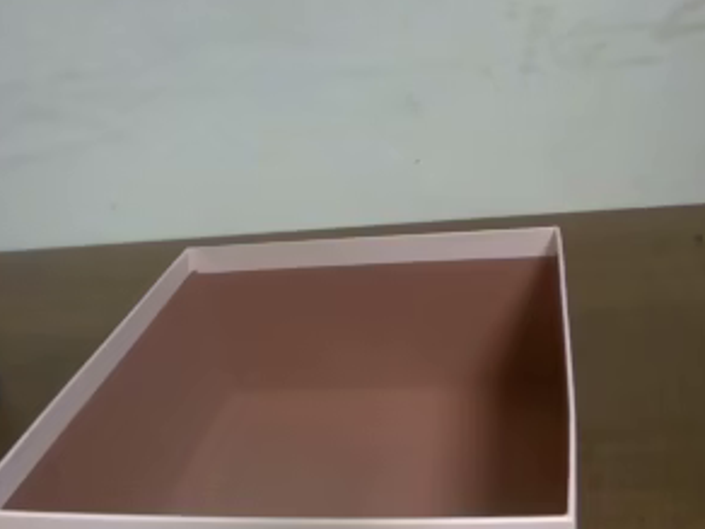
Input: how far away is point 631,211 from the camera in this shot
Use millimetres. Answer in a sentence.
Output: The camera sees point 631,211 at a depth of 594 mm.
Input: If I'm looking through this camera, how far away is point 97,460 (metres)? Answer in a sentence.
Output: Point 97,460 is at a depth of 0.322 m.
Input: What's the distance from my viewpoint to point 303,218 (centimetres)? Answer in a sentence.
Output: The depth of point 303,218 is 66.2 cm.
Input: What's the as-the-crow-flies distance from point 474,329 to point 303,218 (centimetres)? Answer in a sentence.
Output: The 3D distance between point 474,329 and point 303,218 comes to 28.8 cm.
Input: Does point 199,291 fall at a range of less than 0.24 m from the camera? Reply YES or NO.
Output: NO.
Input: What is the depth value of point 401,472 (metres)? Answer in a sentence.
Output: The estimated depth of point 401,472 from the camera is 0.372 m.
